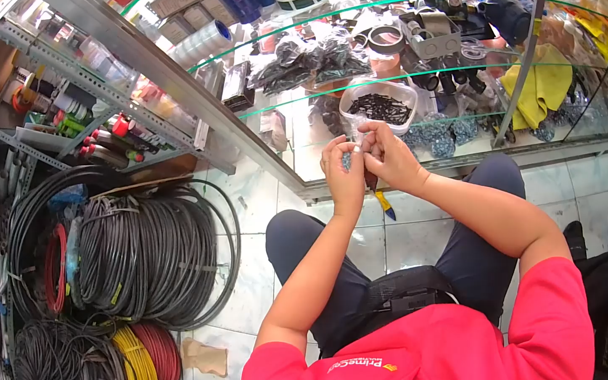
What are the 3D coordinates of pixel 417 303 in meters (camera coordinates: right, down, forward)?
(0.181, 0.175, 0.351)

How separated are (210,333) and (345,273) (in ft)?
2.693

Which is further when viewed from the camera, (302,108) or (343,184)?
(302,108)

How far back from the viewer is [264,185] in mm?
1098

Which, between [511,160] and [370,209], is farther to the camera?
[370,209]

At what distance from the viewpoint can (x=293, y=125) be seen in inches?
37.08

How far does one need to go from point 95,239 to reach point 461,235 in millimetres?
1057

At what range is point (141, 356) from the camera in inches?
29.96

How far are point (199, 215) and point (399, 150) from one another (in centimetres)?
103.1

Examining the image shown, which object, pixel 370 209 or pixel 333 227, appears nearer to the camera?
pixel 333 227

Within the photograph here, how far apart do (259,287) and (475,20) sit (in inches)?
44.42

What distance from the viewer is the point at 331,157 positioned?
0.429m

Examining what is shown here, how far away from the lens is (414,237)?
2.654ft

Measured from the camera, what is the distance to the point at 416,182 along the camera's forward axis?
0.364 m

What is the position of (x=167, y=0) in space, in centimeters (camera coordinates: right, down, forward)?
(-21.9, -32.1, 30.1)

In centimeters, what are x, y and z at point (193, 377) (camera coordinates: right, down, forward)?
(-49.5, 87.4, 88.5)

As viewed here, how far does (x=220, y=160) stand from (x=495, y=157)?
3.631ft

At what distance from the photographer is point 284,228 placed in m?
0.476

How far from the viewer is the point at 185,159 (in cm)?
124.8

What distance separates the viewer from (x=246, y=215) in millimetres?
1087

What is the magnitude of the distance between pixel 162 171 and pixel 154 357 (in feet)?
3.112
